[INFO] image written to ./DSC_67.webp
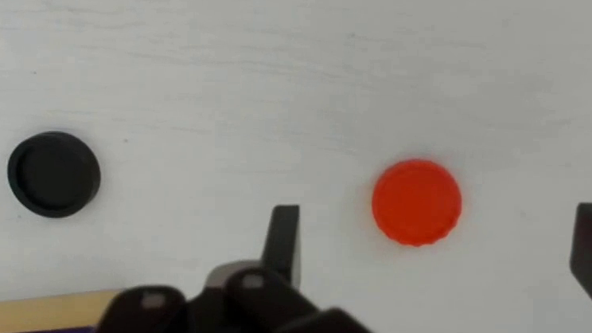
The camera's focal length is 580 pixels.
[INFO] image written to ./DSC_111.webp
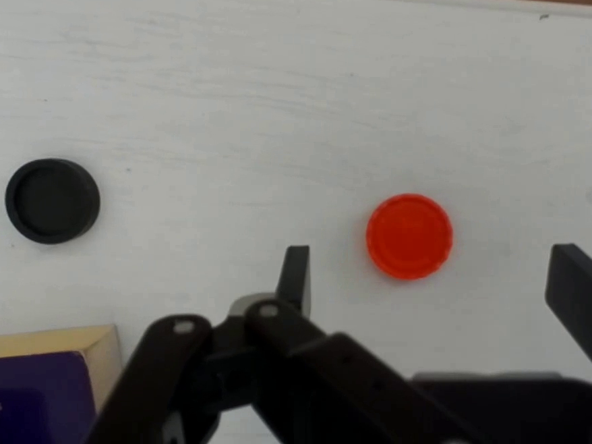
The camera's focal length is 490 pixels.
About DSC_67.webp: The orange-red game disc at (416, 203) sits 20.9 cm from the camera.
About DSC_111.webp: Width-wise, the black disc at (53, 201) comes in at 3.3 cm.
